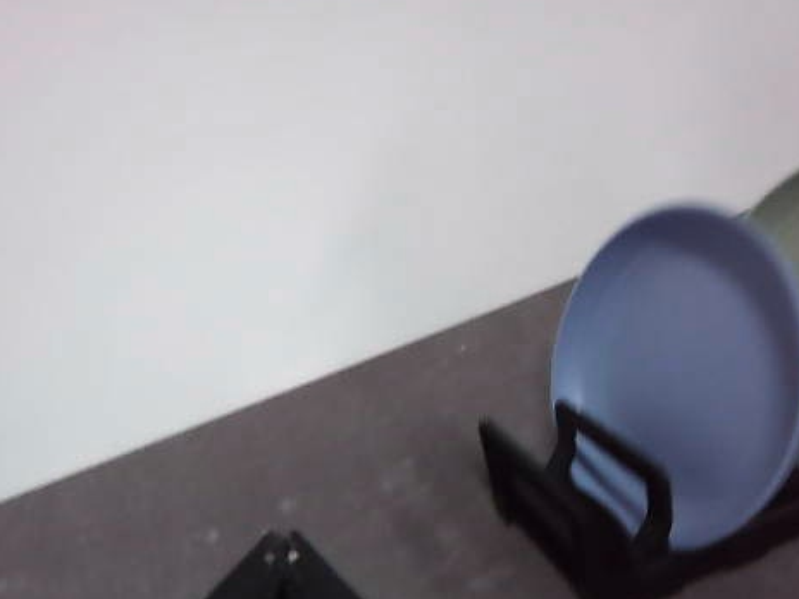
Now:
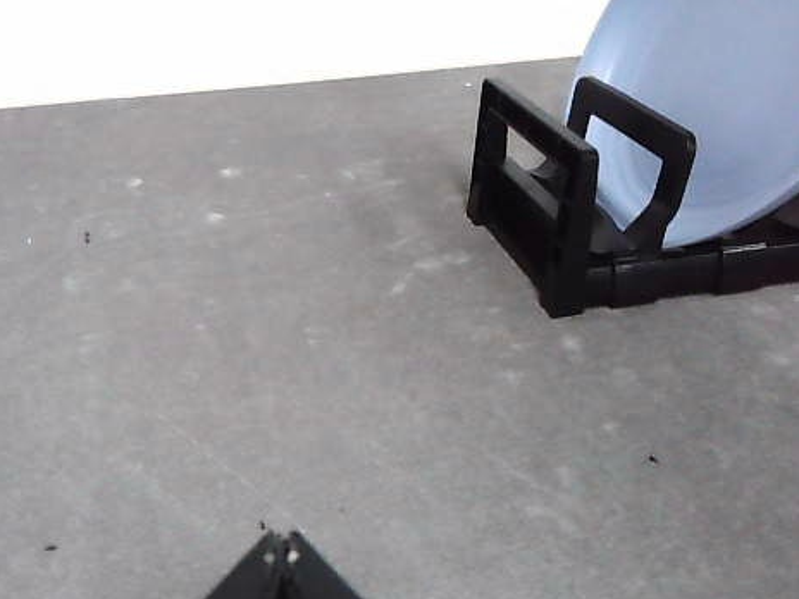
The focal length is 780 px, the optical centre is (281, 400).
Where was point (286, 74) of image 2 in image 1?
[308, 375]
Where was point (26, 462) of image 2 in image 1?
out of view
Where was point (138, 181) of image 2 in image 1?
[215, 533]
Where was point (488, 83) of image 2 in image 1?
[483, 429]
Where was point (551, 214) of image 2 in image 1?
[567, 536]
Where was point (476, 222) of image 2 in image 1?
[508, 521]
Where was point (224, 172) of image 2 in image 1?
[283, 506]
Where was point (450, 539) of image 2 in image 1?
out of view
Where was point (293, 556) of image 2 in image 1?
on the gripper
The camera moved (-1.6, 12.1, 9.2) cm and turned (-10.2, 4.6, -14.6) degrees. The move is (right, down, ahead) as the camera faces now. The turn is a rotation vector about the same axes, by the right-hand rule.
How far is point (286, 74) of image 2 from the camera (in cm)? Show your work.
In image 1: (308, 375)
Lens distortion: small
With the camera's turn undone = (308, 375) rotated by (10.2, -4.6, 14.6) degrees = (269, 235)
Parallax in y = 235 - 74 = 161 px
Pixels from centre = 235 - 400 = -165 px
Depth = (focal length * move down - pixels from centre * move ahead) / parallax = (780 * 12.1 - (-165) * 9.2) / 161 = (9438 - (-1518)) / 161 = 10956 / 161 = 68.0 cm
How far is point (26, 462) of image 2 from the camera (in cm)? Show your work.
In image 1: out of view, so can't triangulate
Depth: about 30.3 cm
